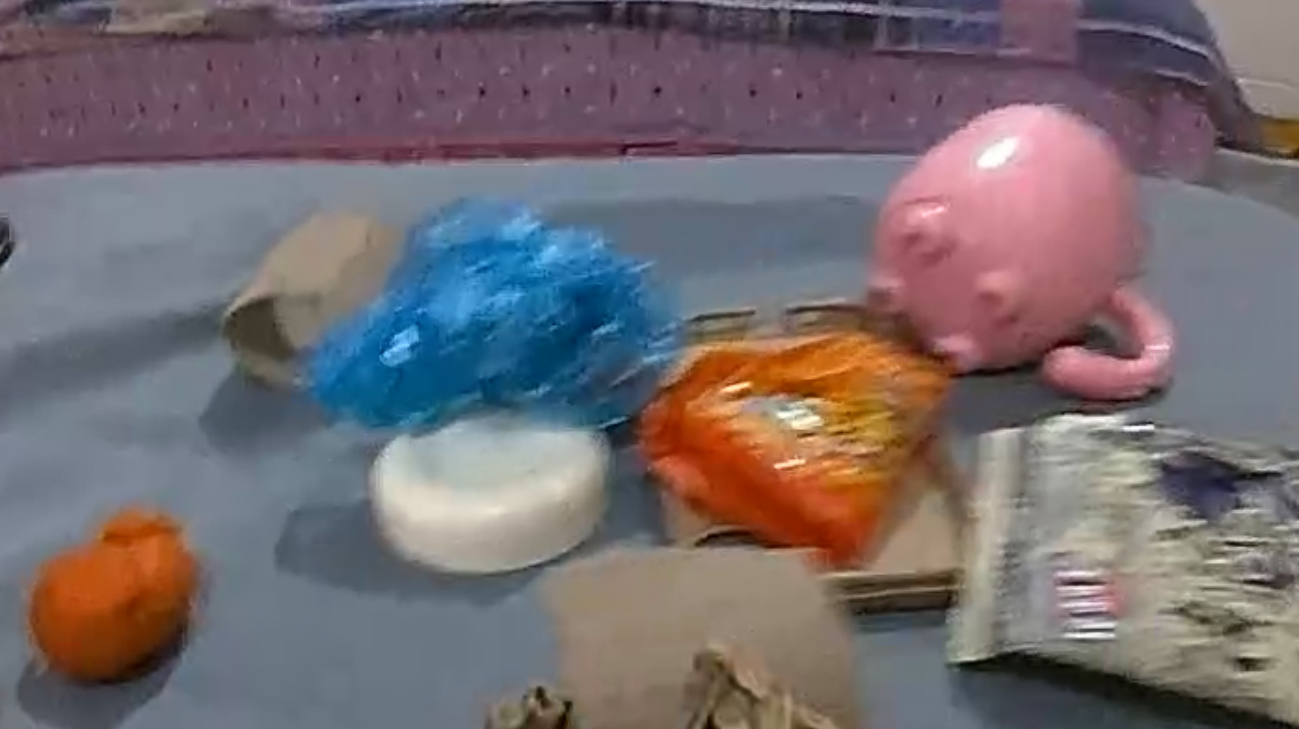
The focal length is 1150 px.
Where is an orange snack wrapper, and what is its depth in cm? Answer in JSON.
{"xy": [799, 437], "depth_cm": 27.8}
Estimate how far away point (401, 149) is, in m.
1.25
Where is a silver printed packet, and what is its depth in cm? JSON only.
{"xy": [1208, 586], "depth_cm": 23.1}
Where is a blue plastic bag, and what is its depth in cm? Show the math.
Location: (492, 326)
Edge pixels: (348, 318), (676, 318)
Apparent size = 676 − 348 = 328 px
Real size ≈ 8.4 cm
Distance from the camera = focal length × real size / apparent size = 1150 × 8.4 / 328 = 29.5 cm
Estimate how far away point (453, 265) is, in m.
0.28
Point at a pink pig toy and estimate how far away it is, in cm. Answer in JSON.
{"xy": [1013, 261], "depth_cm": 32.1}
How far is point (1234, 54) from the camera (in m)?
2.26
